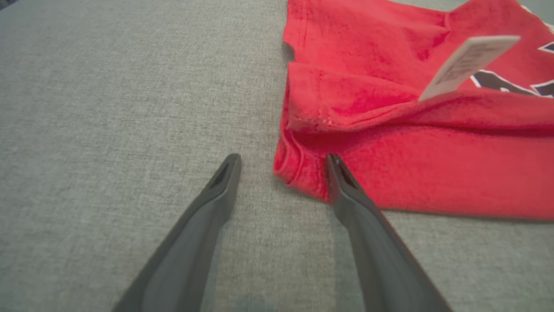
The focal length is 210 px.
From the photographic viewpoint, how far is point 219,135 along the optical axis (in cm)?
11.0

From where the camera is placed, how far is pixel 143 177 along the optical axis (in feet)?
0.315

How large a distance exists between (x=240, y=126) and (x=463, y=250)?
119 millimetres

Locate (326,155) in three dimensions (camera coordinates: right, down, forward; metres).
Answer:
(0.025, 0.004, 0.105)

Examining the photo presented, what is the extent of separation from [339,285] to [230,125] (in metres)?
0.090

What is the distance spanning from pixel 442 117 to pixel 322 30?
109 millimetres

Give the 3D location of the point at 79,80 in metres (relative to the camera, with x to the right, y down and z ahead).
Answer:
(-0.126, -0.043, 0.128)

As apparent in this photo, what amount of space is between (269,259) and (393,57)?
144mm

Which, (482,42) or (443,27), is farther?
(443,27)

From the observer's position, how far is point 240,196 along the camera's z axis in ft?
0.311

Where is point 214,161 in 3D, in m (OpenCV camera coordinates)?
(-0.031, 0.007, 0.103)

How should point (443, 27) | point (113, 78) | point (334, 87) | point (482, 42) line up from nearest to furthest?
point (482, 42) → point (334, 87) → point (113, 78) → point (443, 27)

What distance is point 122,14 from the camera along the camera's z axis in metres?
0.179

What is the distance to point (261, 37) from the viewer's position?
163 millimetres

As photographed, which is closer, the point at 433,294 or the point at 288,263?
the point at 433,294

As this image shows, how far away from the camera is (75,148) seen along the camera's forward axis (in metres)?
0.102

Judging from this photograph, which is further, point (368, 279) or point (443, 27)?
point (443, 27)

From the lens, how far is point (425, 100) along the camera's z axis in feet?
0.335

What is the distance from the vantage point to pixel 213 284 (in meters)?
0.078

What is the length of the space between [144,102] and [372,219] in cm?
13.0

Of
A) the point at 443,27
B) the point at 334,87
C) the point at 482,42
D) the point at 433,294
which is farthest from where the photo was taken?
the point at 443,27

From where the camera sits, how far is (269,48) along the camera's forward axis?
0.511ft

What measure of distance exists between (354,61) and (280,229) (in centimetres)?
12.3
